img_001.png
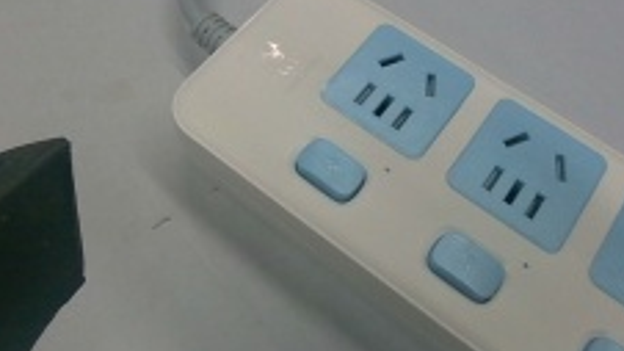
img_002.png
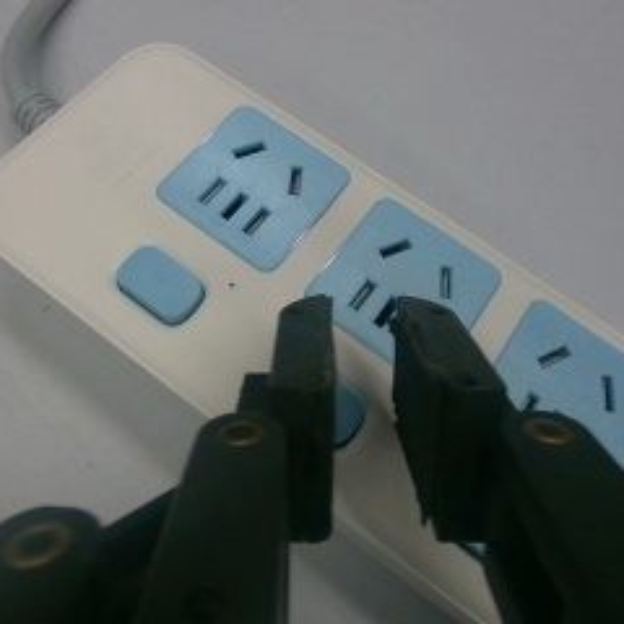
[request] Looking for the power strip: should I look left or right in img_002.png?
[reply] Left
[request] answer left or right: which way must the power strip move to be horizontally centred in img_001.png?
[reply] Left
